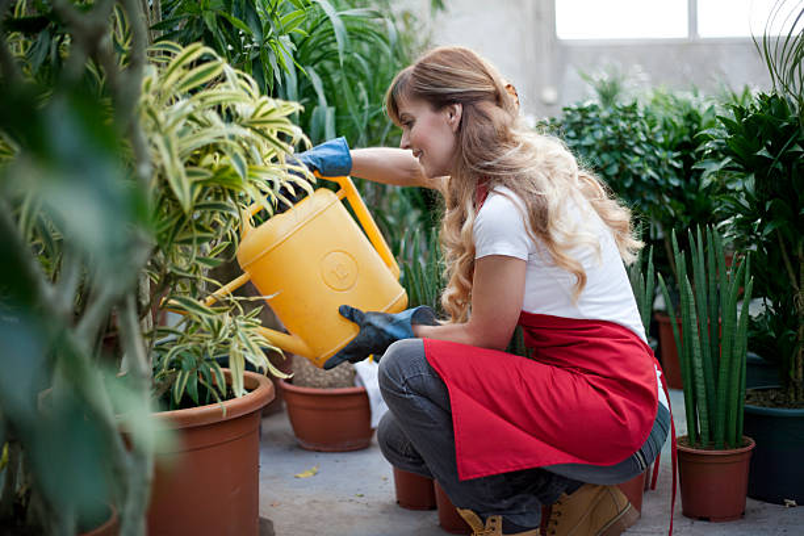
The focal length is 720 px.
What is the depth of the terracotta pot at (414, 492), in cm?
176.6
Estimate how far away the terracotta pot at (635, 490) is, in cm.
163.4
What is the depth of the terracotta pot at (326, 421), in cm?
224.4
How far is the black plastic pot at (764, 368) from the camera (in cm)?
214.8
